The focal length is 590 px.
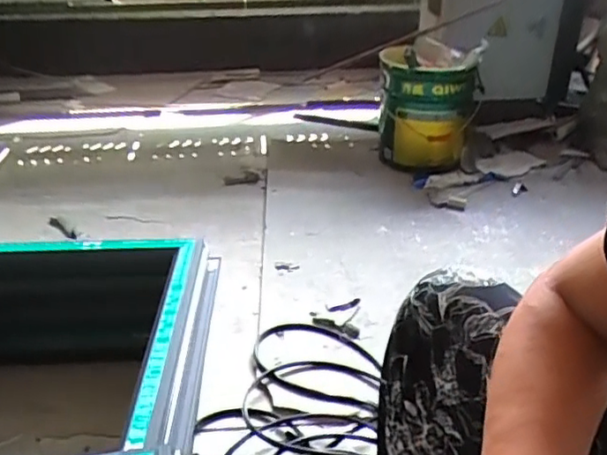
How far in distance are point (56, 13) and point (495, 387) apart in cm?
211.7

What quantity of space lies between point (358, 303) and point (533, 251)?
0.475 m

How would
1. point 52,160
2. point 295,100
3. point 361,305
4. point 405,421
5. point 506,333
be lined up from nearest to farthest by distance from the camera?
point 506,333
point 405,421
point 361,305
point 52,160
point 295,100

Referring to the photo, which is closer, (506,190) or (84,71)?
(506,190)

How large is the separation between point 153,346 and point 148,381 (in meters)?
0.050

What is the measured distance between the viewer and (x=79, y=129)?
7.257 ft

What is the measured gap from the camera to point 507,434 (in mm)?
362

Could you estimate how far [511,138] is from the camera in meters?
1.976

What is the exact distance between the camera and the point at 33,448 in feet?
3.316

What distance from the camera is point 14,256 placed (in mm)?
994

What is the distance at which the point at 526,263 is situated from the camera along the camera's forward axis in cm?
137.0

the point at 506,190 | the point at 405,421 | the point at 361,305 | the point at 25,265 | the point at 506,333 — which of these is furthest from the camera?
the point at 506,190

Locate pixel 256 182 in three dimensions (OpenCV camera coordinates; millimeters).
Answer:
(-142, -134, 1790)

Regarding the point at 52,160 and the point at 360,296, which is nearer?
the point at 360,296

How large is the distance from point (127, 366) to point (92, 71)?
1.611 meters

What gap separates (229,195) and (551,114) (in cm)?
118.7

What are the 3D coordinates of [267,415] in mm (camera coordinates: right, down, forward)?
(-61, 322, 1017)

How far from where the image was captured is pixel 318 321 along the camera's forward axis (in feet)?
4.061

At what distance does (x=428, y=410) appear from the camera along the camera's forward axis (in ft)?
1.673

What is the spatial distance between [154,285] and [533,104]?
5.145ft

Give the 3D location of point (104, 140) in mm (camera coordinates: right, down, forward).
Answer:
(-715, -312, 2137)

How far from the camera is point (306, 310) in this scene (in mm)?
1266

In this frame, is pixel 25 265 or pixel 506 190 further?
pixel 506 190
